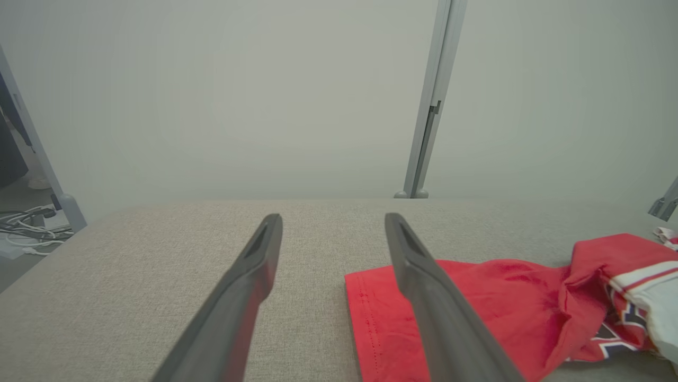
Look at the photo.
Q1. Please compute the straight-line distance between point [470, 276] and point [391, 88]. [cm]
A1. 53.6 cm

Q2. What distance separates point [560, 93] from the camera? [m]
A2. 0.698 m

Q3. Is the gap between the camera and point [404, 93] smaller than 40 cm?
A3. no

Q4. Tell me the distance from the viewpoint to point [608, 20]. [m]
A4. 0.611 m

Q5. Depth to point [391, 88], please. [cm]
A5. 64.8 cm

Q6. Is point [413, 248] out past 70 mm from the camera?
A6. yes

